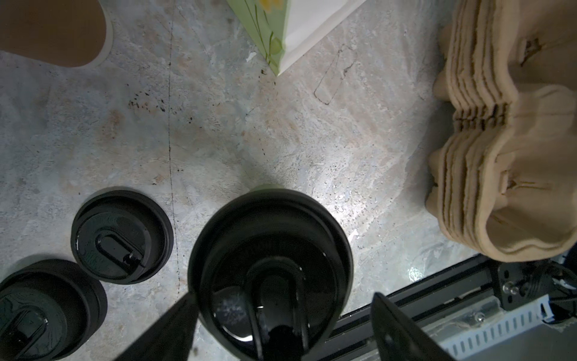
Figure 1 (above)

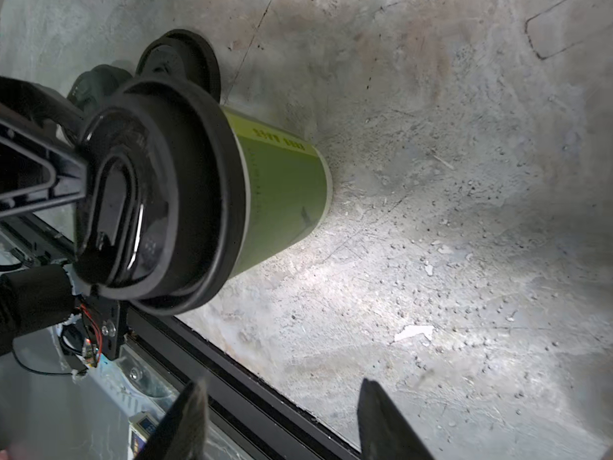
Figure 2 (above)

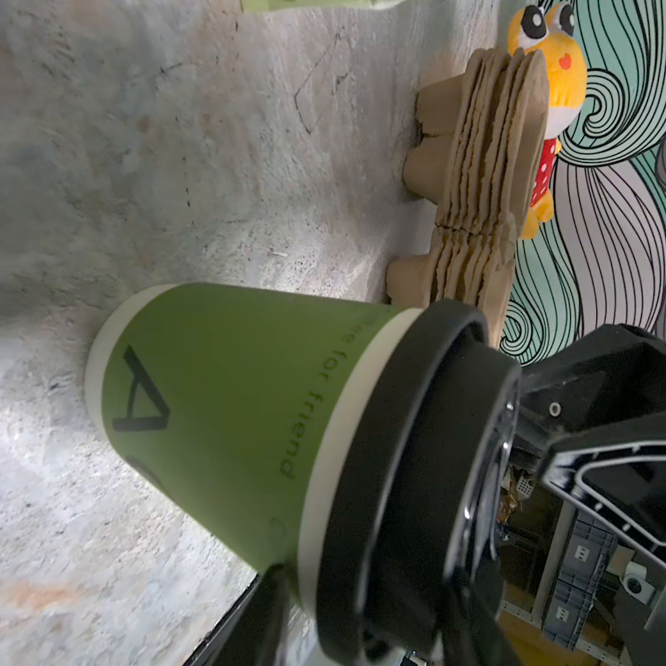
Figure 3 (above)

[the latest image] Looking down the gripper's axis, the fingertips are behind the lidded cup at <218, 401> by 0.027 metres.
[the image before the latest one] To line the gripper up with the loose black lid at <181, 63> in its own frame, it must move 0.065 metres up.
